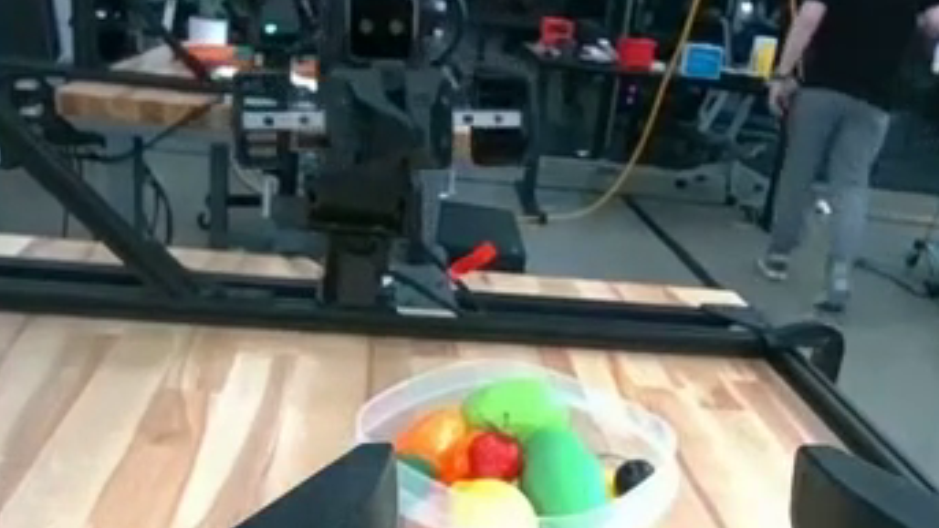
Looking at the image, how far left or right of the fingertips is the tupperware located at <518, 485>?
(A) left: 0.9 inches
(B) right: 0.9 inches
A
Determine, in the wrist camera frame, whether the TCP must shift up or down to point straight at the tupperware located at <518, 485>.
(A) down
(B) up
A
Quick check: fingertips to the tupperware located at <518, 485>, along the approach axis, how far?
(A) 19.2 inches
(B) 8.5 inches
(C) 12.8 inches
C
